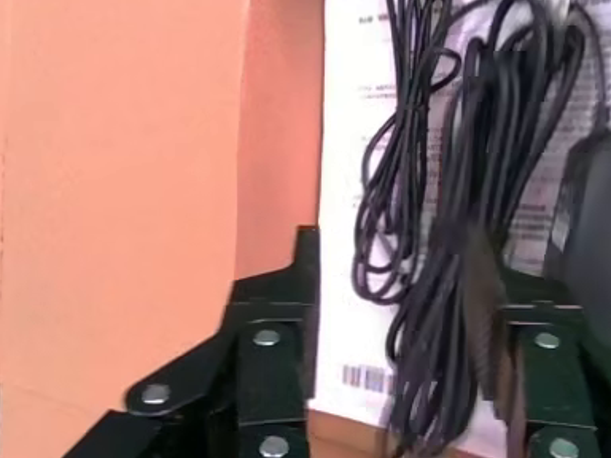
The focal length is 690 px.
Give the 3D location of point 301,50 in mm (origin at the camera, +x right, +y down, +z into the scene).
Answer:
(-1, -77, 300)

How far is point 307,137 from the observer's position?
307 millimetres

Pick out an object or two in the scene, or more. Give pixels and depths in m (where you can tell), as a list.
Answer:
- cable (404, 134)
- mouse (608, 244)
- white leaflet (357, 54): 0.296 m

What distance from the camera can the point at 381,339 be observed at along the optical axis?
0.959ft

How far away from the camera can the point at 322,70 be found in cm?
30.8

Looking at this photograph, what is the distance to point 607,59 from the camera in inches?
9.14

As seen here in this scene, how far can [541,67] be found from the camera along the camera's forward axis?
9.08 inches

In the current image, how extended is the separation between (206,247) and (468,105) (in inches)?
5.04

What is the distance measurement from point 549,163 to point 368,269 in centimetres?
8.5

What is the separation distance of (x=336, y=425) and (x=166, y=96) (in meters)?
0.166

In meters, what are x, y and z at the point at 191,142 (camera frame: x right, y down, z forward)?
(-0.049, -0.038, 0.305)

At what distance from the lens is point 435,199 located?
266 mm

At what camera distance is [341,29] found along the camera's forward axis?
300 mm

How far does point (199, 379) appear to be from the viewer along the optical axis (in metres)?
0.115

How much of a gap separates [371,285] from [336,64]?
0.098 metres
